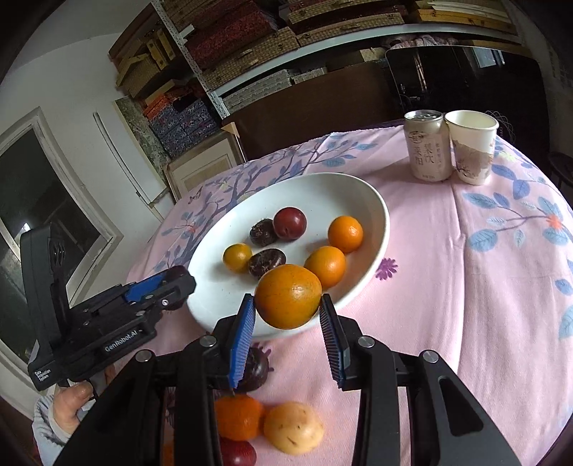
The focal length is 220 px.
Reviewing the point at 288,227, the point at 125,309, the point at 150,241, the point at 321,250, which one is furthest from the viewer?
the point at 150,241

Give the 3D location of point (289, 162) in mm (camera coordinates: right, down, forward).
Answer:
(3, -179, 458)

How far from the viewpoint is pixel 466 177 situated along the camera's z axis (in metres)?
0.21

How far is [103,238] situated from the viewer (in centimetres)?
104.6

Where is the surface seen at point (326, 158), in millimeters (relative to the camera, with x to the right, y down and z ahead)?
(75, -167, 407)

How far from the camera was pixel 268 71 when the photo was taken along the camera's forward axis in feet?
2.96

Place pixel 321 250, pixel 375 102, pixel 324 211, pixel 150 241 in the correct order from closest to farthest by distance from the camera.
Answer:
pixel 321 250 < pixel 324 211 < pixel 150 241 < pixel 375 102

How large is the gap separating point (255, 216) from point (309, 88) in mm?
883

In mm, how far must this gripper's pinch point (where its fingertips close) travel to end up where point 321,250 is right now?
79

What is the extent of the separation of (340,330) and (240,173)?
53.6cm

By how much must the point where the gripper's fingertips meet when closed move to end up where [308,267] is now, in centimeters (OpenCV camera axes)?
(1.7, -1.6, 6.4)

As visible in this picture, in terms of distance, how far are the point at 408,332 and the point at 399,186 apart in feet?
0.67

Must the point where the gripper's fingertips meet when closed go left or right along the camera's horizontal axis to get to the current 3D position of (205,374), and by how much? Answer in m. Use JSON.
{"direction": "left", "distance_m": 0.028}

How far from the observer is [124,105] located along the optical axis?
100.3 centimetres

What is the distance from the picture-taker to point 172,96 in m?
1.14

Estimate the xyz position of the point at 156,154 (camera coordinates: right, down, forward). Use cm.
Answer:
(-96.5, -66.2, 131.9)

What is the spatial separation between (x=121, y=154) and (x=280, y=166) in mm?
1300

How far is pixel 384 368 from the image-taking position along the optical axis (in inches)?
2.36

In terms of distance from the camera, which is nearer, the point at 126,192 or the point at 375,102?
the point at 375,102

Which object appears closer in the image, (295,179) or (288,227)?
(288,227)

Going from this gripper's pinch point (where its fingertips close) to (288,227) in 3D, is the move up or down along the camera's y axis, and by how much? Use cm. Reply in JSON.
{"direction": "up", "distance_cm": 5.6}

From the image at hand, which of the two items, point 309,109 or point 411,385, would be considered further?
point 309,109

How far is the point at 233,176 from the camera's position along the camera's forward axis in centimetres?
55.7

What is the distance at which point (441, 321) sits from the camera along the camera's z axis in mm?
136

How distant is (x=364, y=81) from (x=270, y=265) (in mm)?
1003

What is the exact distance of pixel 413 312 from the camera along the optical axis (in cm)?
15.5

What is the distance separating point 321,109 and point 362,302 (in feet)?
3.35
